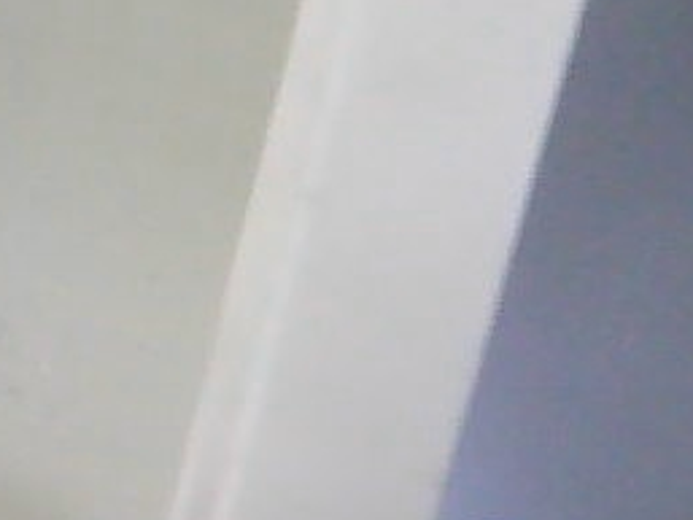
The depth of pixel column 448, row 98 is 8.7 centimeters.
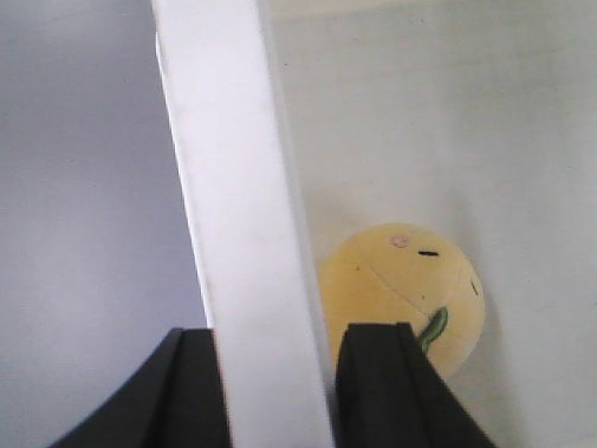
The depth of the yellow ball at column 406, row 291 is 23.5 centimeters.
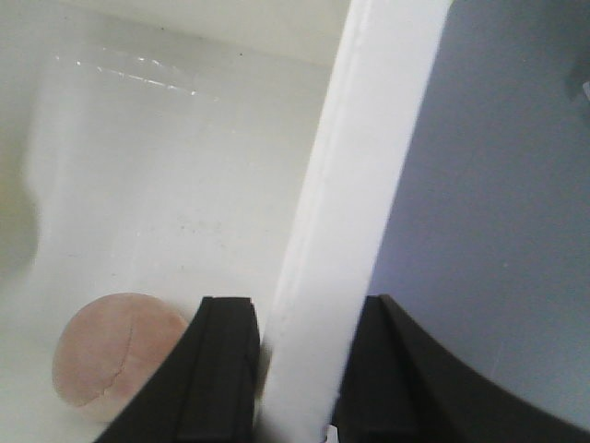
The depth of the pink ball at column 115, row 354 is 25.7 centimeters.
